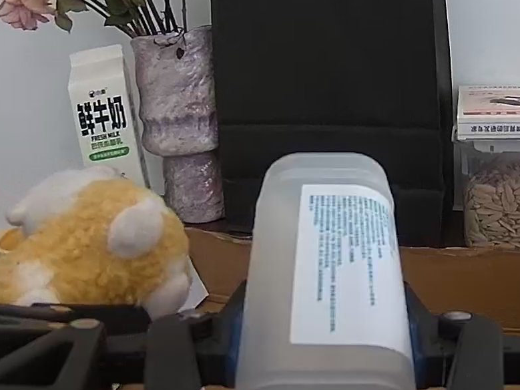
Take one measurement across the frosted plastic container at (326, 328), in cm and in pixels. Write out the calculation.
True span ≈ 3.5 cm
Edges: (246, 291), (403, 291)
Apparent span = 403 - 246 = 157 px
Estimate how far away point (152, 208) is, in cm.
17.5
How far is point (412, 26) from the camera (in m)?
0.442
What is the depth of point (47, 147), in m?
0.835
